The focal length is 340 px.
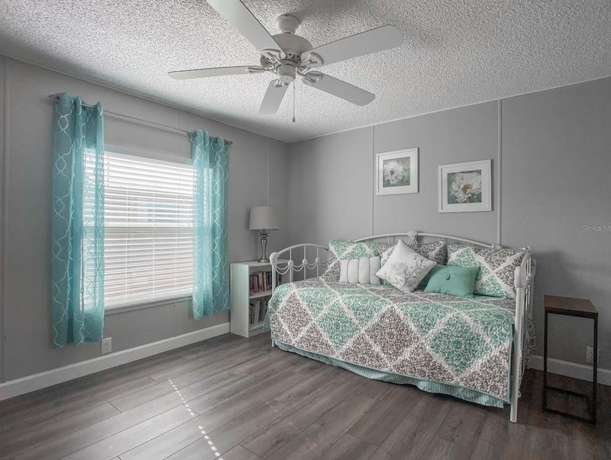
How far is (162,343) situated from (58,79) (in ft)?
7.68

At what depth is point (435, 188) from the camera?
3410 millimetres

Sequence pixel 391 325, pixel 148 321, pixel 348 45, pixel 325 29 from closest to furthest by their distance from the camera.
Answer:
1. pixel 348 45
2. pixel 325 29
3. pixel 391 325
4. pixel 148 321

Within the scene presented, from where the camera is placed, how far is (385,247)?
11.6 ft

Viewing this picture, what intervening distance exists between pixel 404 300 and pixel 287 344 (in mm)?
1223

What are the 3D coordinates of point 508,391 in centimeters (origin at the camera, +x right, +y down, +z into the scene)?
(123, 98, 205)

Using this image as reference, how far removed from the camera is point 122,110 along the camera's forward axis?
2892mm

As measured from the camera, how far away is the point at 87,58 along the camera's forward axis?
7.67 ft

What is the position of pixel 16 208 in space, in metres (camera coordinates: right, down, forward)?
(-1.98, -0.15, 2.32)

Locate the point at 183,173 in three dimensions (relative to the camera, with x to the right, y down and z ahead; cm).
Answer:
(-122, -56, 337)

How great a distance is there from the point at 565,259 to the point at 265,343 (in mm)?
2764

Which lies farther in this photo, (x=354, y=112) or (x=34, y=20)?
(x=354, y=112)

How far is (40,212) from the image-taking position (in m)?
2.42

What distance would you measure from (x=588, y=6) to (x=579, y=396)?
95.6 inches

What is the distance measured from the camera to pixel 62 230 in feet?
8.07

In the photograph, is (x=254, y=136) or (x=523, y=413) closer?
(x=523, y=413)

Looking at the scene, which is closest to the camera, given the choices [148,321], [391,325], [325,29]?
[325,29]

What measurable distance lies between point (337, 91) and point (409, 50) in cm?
58

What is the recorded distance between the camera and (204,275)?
11.3ft

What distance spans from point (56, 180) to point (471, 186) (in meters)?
3.45

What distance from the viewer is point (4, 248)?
2266mm

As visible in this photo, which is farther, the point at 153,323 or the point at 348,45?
the point at 153,323

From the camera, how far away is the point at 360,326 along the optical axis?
104 inches
